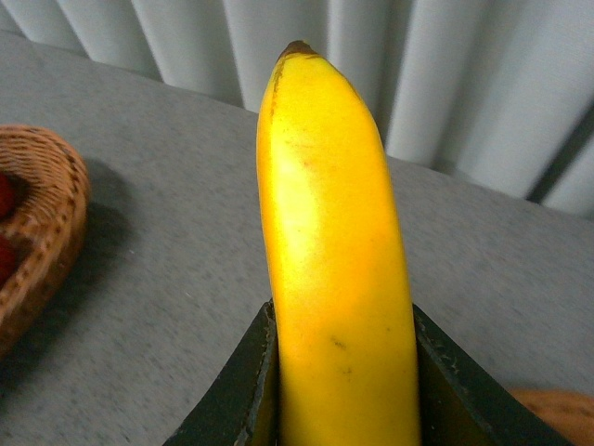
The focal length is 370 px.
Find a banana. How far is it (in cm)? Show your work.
Pixel: (332, 241)
Edges: (267, 250), (401, 239)
Size in the image = sqrt((401 - 267)^2 + (250 - 239)^2) = 134 px
Physical size: about 2.9 cm
Depth = focal length * physical size / size in the image = 370 * 2.9 / 134 = 8.0 cm
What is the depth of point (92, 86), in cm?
53.0
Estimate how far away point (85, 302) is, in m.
0.34
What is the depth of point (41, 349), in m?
0.31
